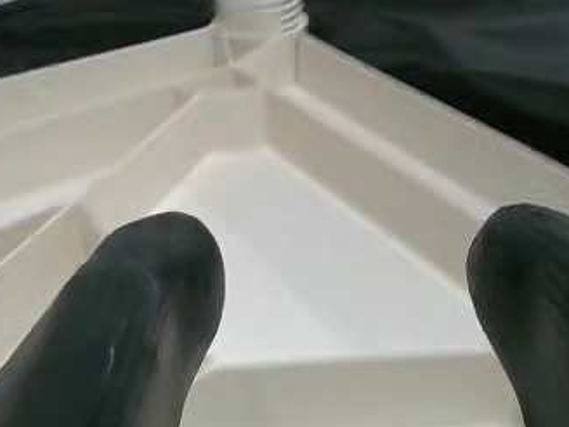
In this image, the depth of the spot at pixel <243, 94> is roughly 0.32 m.
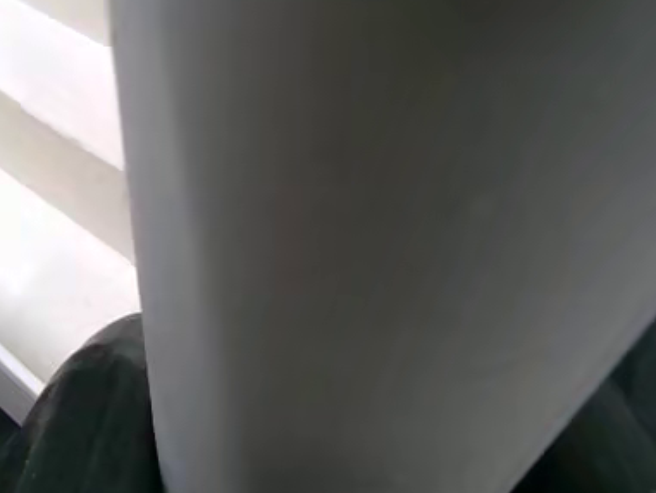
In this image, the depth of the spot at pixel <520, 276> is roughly 0.06 m.
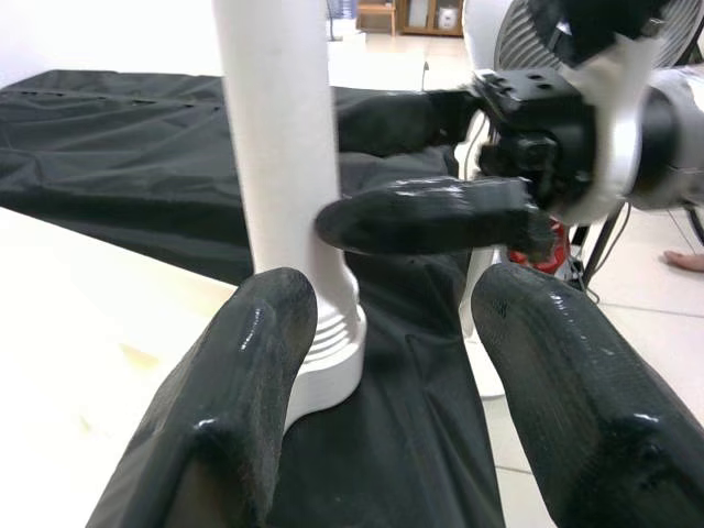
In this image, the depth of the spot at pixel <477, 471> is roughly 0.18 m.
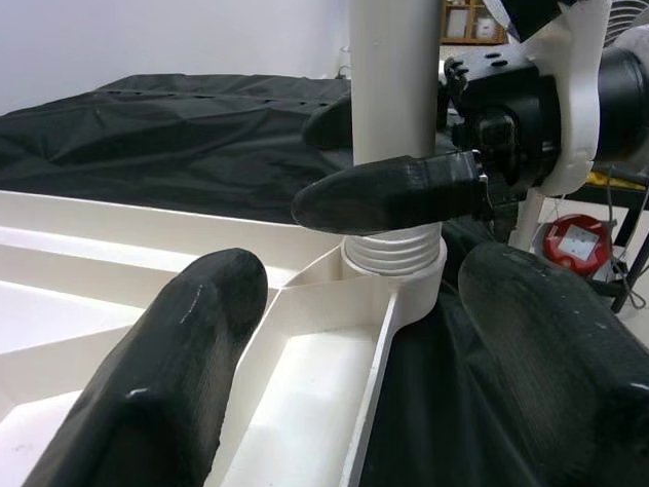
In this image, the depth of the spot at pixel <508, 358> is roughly 0.08 m.
